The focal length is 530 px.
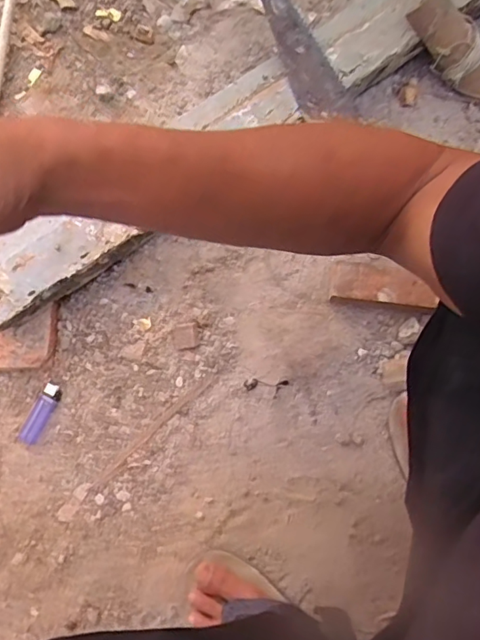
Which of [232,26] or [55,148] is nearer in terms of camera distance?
[55,148]

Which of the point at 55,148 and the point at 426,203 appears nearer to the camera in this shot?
the point at 55,148

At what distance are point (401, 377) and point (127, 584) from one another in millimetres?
425

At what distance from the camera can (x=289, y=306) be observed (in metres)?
0.707

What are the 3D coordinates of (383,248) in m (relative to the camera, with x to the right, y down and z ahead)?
(0.099, -0.050, 0.366)

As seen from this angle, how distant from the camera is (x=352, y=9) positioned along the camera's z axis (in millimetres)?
770

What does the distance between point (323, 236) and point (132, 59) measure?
0.651 m

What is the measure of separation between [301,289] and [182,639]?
44.3cm

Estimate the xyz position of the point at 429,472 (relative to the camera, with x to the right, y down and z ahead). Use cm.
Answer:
(14.2, 11.4, 40.6)

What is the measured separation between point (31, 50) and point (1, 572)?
30.32 inches

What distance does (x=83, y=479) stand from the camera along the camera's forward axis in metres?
0.700

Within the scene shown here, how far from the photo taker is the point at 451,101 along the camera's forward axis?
77.6 centimetres

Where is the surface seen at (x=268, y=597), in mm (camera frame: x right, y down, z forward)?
(33, 316, 623)

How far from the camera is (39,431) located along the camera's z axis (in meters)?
0.711

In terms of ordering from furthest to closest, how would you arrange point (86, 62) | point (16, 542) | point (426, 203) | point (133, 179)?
point (86, 62), point (16, 542), point (426, 203), point (133, 179)

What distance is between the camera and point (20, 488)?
2.289 ft

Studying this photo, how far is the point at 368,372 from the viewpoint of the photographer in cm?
71.1

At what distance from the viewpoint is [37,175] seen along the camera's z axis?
0.226 m

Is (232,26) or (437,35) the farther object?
(232,26)

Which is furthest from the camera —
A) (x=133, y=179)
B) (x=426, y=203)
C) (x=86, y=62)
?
(x=86, y=62)

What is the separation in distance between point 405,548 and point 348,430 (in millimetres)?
154

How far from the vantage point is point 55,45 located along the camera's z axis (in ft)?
2.730

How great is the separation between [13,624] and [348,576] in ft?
1.358
